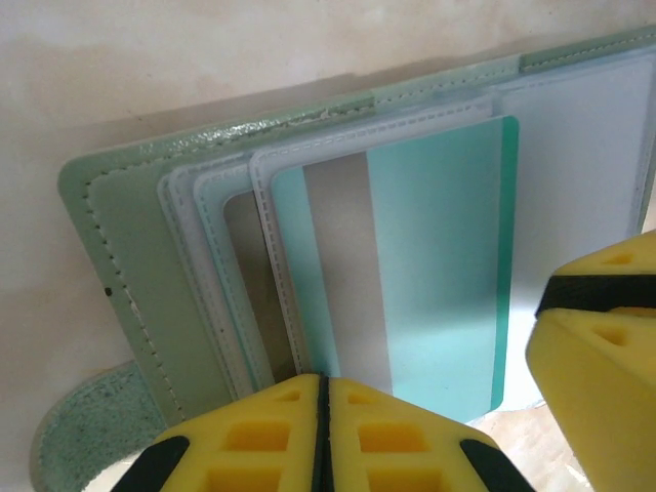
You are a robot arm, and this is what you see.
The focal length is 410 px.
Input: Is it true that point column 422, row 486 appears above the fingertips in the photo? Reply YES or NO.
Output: NO
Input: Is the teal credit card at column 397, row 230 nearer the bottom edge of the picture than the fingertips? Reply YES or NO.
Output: NO
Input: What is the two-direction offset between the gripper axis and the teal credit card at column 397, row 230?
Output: right by 1.6 cm and up by 3.7 cm
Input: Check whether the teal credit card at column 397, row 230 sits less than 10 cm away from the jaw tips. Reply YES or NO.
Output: YES
